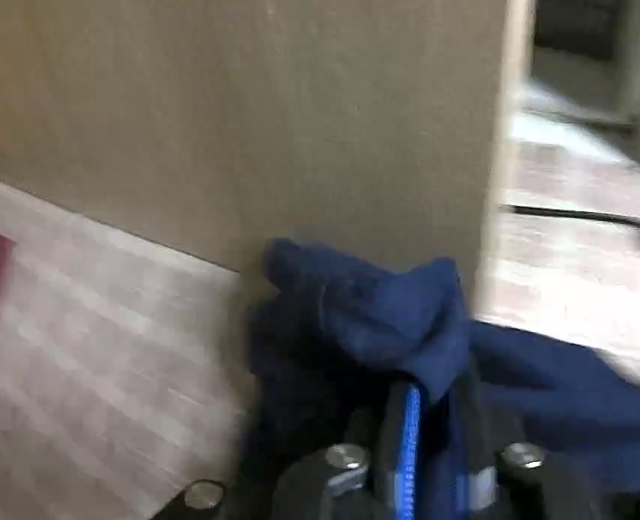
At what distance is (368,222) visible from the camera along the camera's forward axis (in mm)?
157

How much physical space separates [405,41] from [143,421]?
19.4 cm

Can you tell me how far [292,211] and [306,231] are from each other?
0.010 m

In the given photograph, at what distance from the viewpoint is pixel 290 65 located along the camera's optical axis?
0.401ft

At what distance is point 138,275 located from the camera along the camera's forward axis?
24.1 cm

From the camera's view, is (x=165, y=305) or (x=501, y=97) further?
(x=165, y=305)

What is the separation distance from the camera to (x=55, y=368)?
0.749 feet

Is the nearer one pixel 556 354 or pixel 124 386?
pixel 556 354

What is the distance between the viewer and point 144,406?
0.205m

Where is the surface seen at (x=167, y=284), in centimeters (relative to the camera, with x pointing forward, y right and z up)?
(23.3, -8.1, -1.3)

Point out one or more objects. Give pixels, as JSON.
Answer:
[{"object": "tall beige wooden panel", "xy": [222, 8]}]

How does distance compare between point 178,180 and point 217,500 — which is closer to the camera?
point 217,500

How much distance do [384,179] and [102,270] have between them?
7.41 inches

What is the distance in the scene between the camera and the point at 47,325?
24.3 centimetres

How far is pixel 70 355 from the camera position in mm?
230

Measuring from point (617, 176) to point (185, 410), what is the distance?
0.774 ft

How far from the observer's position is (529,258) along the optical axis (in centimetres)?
18.9

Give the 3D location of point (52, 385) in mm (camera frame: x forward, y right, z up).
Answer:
(224, -156, -68)
